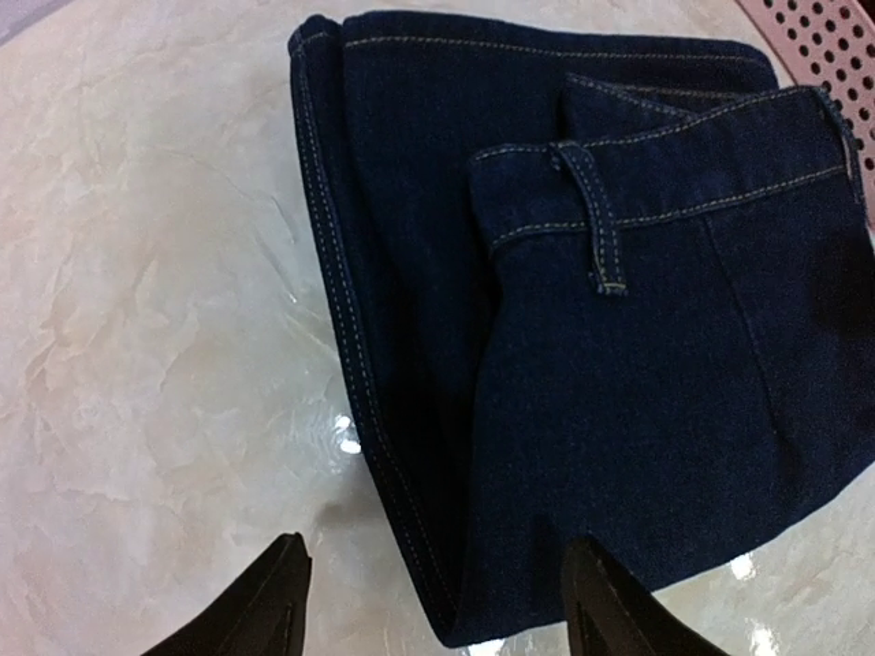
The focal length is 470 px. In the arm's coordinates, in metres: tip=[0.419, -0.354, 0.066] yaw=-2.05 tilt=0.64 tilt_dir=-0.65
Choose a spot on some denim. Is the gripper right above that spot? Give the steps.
Denim: at (594, 242)
Where the gripper would land: (416, 516)
Error right in the image ≈ 0.056 m
Error up in the image ≈ 0.088 m
Image right, in the arm's axes = (cos(yaw), sin(yaw)) = (cos(-2.05), sin(-2.05)) = (-0.461, -0.887)
Image up, in the arm's axes = (-sin(yaw), cos(yaw)) = (0.887, -0.461)
Move = error right × image right + error up × image up = 0.056 × (-0.461, -0.887) + 0.088 × (0.887, -0.461) = (0.052, -0.090) m
Target = tip + move = (0.419, -0.354) + (0.052, -0.090) = (0.471, -0.444) m
Length of the move = √(0.052² + (-0.090)²) = 0.104 m
Lined up (within 0.02 m)? 0.104 ≥ 0.02, so no
